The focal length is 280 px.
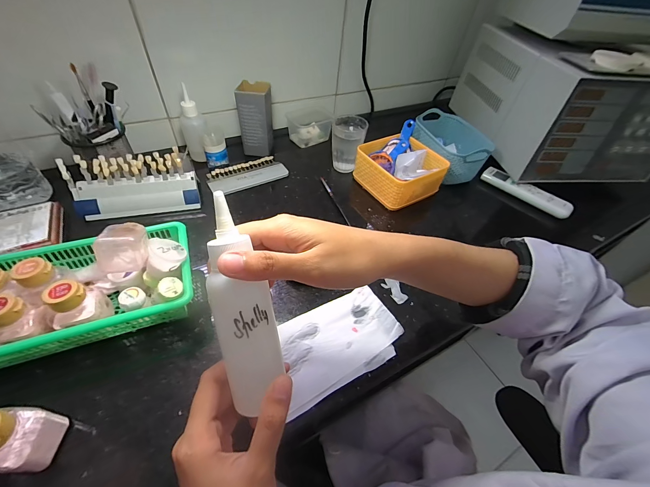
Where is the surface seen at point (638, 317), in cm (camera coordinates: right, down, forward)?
(26.8, 6.4, 24.4)

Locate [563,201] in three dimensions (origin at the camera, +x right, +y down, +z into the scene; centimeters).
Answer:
(47.4, -8.4, 56.4)

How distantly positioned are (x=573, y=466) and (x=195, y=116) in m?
0.684

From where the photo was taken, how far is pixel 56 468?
25.4cm

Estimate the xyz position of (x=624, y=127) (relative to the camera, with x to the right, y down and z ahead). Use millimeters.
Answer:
(578, -224, 548)

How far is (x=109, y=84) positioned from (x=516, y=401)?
0.798m

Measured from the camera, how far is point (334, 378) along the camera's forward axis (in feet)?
1.035

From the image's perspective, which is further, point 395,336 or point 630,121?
point 630,121

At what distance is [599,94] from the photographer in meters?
0.503

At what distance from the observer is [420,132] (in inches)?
24.14

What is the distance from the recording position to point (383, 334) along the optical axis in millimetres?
353

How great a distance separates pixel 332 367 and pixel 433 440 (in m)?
0.233

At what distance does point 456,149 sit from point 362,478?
2.168ft

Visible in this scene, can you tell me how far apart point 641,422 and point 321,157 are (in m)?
0.579

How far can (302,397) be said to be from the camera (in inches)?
11.83

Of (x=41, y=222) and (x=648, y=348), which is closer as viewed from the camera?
(x=648, y=348)

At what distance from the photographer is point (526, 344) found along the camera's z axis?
11.31 inches

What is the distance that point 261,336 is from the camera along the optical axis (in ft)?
0.627

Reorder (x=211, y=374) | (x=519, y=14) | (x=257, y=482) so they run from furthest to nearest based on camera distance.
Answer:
(x=519, y=14) → (x=211, y=374) → (x=257, y=482)

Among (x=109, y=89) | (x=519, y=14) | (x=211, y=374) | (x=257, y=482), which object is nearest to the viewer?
(x=257, y=482)

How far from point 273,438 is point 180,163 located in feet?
1.398

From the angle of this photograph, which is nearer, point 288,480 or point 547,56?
point 288,480

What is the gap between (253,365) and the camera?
18.8 cm
